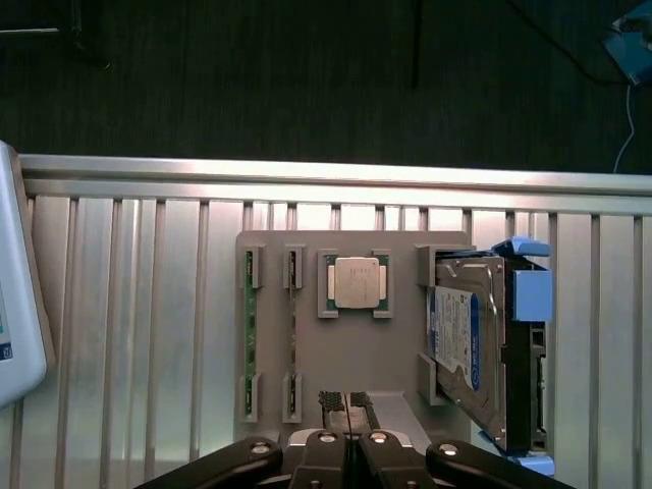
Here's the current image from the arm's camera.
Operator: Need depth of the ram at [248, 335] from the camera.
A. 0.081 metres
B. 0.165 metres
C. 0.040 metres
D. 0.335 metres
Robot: D. 0.335 metres
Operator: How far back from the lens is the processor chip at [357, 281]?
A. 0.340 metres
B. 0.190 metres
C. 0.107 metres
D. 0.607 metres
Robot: A. 0.340 metres
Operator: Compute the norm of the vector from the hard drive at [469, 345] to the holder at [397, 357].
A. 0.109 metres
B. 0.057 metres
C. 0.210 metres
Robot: A. 0.109 metres
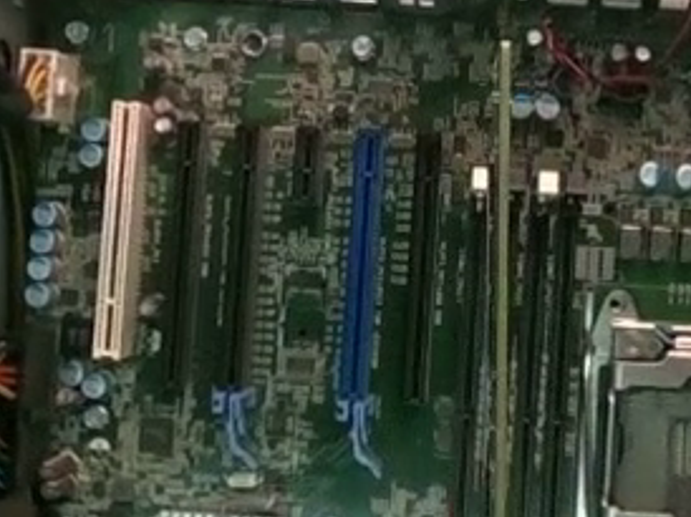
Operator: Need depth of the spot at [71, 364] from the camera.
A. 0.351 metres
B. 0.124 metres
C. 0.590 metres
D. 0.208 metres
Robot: A. 0.351 metres
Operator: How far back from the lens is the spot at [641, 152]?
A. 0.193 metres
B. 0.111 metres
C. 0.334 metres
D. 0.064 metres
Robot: C. 0.334 metres
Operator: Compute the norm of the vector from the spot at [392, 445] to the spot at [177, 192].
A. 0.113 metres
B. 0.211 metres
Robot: A. 0.113 metres
